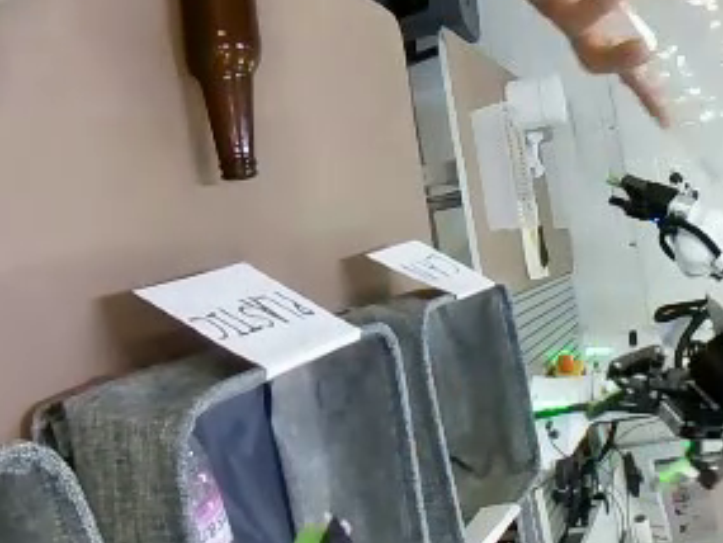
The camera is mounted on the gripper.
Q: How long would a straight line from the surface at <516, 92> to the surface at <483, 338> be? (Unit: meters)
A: around 1.432 m
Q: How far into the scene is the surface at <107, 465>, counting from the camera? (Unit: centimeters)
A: around 42.7 cm
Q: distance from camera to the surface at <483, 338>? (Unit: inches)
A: around 38.9 in
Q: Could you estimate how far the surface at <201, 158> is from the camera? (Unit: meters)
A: around 0.653 m
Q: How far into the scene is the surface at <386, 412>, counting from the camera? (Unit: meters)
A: around 0.669 m
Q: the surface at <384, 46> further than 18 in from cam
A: yes
